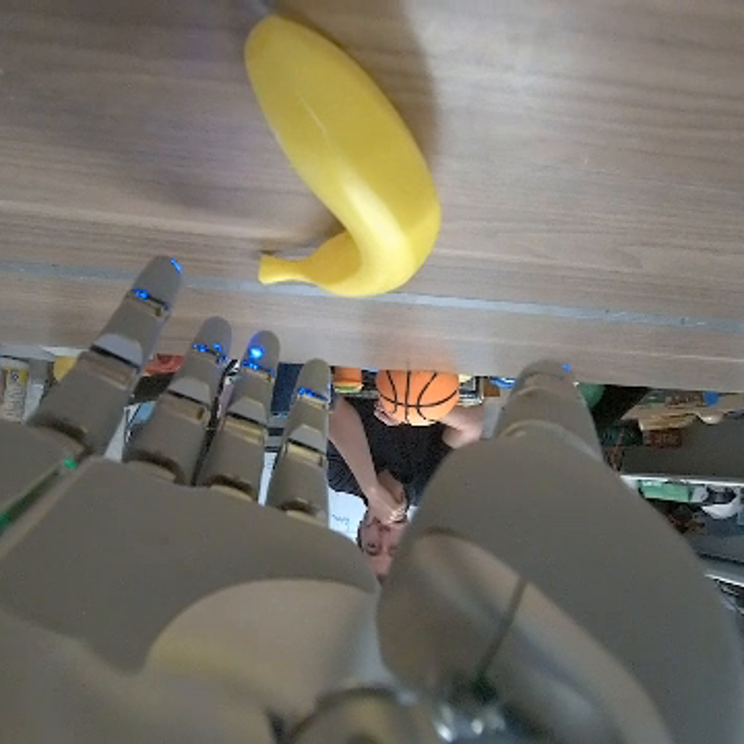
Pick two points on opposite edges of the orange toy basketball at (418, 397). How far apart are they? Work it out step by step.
Real size ≈ 10.5 cm
Edge pixels: (379, 397), (457, 397)
Size in the image = 457 - 379 = 78 px
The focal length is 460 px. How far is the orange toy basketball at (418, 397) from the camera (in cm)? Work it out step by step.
Depth = focal length · real size / size in the image = 460 · 10.5 / 78 = 61.9 cm
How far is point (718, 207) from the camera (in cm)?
20.4
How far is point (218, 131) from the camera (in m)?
0.17
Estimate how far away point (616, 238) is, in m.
0.24
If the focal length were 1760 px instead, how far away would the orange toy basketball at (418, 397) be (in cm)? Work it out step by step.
Depth = focal length · real size / size in the image = 1760 · 10.5 / 78 = 236.9 cm
